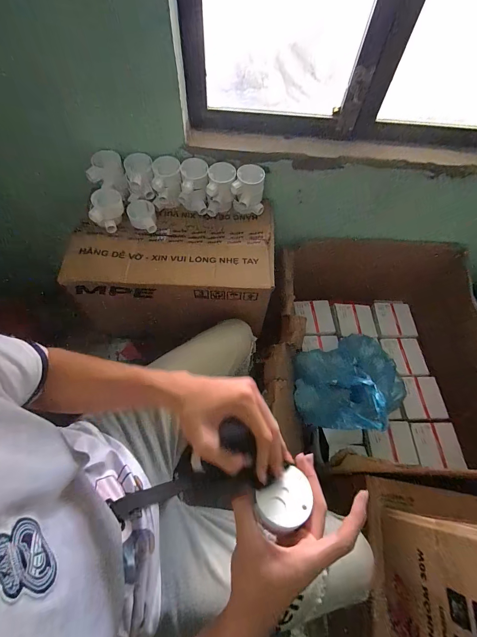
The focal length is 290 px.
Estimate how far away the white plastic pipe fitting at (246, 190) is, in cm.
71.2
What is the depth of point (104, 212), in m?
0.646
